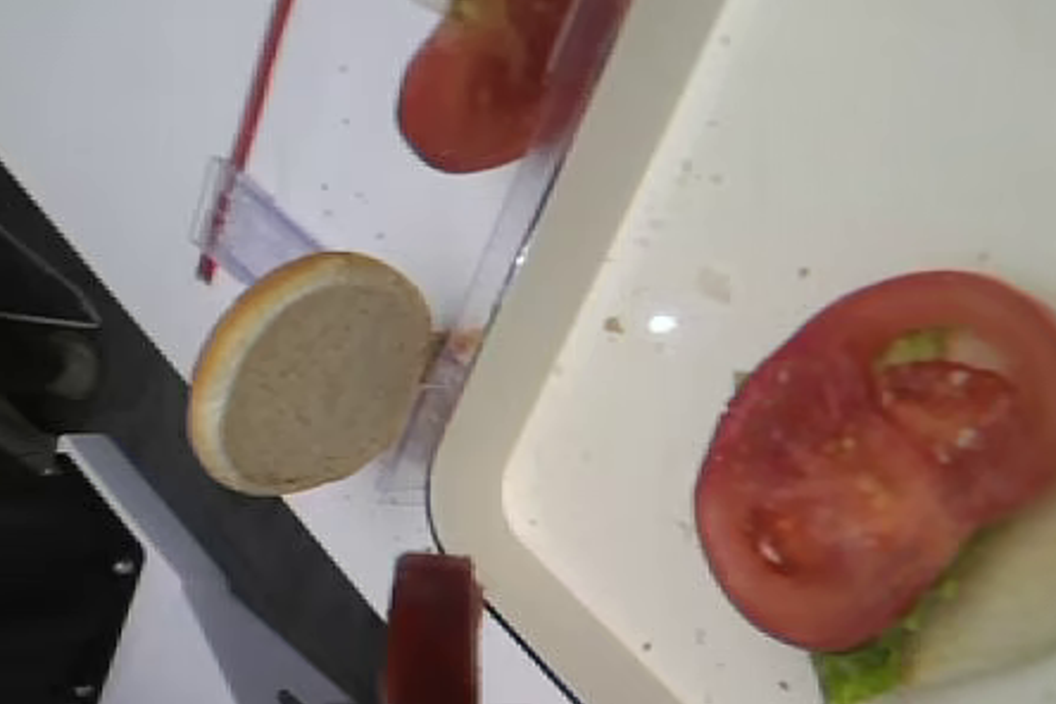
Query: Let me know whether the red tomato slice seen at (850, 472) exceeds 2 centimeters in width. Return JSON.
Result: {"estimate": true}
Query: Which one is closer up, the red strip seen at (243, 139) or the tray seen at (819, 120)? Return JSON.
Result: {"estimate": "tray"}
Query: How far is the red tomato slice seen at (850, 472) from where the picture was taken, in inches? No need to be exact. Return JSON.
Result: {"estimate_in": 10}
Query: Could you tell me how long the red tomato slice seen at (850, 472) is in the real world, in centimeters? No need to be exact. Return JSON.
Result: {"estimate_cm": 9}
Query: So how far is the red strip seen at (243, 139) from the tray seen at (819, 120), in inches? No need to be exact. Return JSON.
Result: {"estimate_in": 10}
